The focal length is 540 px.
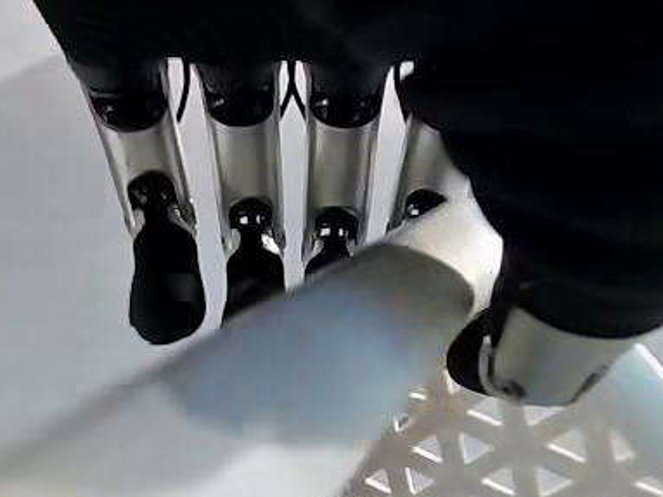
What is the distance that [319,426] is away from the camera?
3.23 inches

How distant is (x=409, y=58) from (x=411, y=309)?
5.4 centimetres

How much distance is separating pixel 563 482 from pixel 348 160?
10.4 centimetres

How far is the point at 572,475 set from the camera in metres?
0.14

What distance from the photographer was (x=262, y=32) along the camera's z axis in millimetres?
73

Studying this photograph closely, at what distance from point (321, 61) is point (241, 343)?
0.04 meters

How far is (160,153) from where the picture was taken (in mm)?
131

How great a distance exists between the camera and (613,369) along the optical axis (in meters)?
0.13

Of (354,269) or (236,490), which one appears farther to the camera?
(354,269)

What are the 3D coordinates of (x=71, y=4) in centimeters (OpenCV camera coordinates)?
(-3.3, -3.0, 7.2)

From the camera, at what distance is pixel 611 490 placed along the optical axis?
5.24 inches

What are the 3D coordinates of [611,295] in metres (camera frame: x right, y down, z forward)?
(0.039, 0.007, 0.077)

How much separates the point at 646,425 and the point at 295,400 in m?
0.10

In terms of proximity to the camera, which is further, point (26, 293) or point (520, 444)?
point (26, 293)

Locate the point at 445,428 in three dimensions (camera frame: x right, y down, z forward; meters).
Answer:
(0.033, 0.052, 0.151)

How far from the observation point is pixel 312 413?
8.2cm

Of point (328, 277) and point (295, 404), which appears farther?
point (328, 277)

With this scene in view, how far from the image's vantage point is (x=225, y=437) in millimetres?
71

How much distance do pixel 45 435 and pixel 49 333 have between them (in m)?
0.57

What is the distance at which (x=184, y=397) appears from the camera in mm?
72

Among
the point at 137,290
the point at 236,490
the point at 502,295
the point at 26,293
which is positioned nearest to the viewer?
the point at 236,490

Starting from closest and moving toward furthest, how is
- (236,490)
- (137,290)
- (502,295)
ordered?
(236,490), (502,295), (137,290)

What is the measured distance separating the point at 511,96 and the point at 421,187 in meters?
0.08
